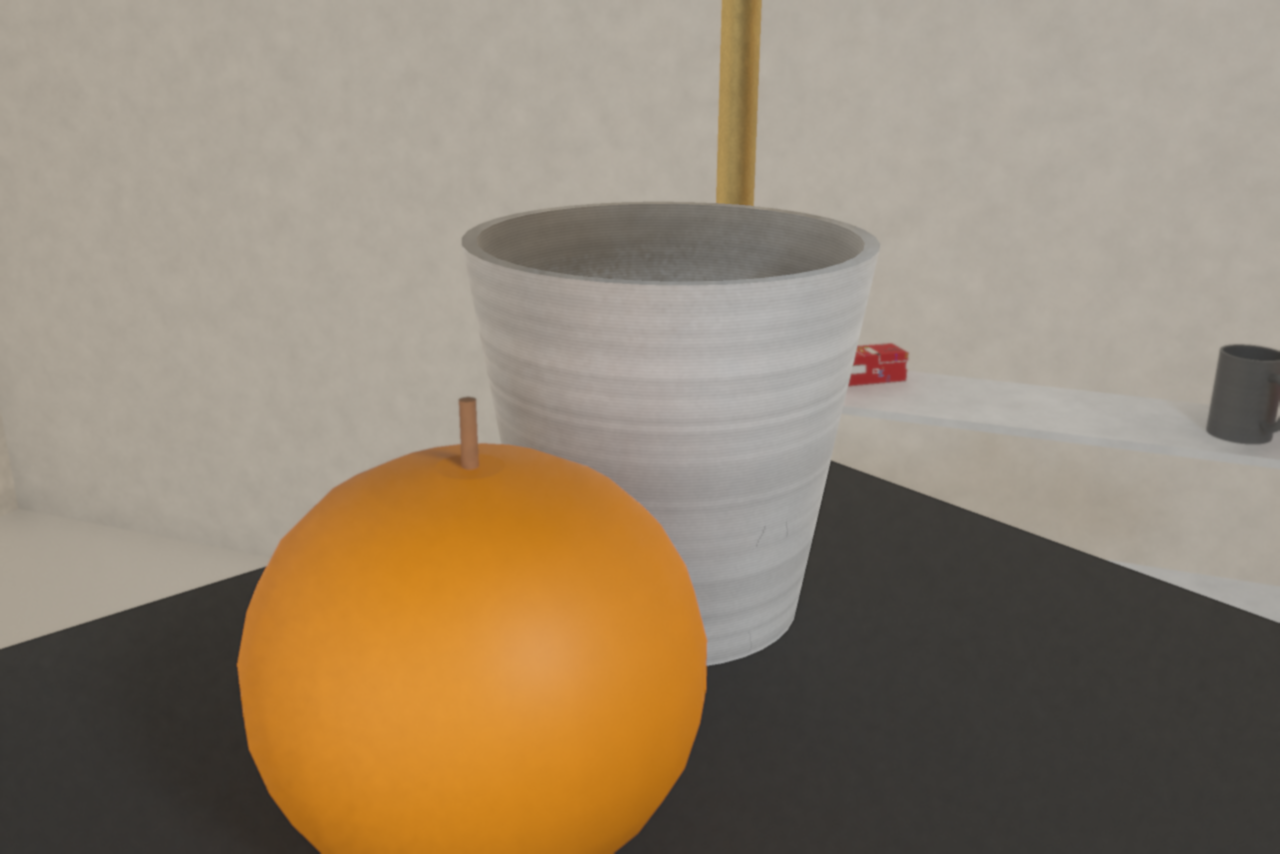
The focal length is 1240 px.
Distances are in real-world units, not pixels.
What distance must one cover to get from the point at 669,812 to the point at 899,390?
4.787 ft

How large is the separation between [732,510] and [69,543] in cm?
351.5

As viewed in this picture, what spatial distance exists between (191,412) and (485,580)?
3.280m

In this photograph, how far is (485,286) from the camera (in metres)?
0.231

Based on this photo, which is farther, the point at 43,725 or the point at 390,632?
the point at 43,725

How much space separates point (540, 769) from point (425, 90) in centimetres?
269.5

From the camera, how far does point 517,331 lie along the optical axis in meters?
0.227

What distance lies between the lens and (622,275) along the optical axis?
0.287 meters

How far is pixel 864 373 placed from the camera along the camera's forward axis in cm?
163.6

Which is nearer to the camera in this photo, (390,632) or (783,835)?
(390,632)

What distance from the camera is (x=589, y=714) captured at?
0.160 meters

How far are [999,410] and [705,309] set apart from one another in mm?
1408

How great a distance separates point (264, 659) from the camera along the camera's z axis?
6.57 inches

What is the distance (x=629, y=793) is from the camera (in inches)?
6.60

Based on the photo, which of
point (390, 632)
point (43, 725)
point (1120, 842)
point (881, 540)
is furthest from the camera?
point (881, 540)

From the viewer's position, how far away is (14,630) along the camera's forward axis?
292.1cm

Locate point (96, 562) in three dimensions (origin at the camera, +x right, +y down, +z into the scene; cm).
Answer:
(-142.8, 35.6, 326.0)

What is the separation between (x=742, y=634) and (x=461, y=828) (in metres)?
0.102

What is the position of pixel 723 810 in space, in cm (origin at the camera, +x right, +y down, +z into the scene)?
(1.4, 6.4, 20.7)

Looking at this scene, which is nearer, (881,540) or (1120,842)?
(1120,842)

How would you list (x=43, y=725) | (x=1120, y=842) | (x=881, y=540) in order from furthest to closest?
(x=881, y=540), (x=43, y=725), (x=1120, y=842)

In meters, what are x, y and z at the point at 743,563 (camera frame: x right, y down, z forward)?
(0.020, 0.027, 0.242)

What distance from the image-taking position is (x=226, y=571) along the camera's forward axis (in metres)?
3.217
